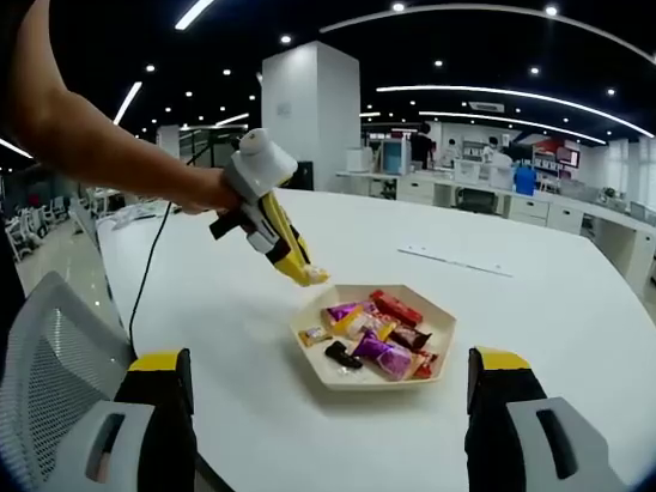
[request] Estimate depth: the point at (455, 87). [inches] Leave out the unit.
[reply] 151.0
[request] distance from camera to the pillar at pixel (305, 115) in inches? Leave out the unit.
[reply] 107.6
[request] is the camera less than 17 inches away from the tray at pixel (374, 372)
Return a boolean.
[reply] true
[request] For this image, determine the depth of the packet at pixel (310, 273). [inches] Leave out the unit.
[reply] 14.1
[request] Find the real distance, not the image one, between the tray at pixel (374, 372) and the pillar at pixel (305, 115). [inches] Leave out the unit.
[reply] 118.9
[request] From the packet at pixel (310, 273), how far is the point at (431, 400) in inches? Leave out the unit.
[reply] 9.2
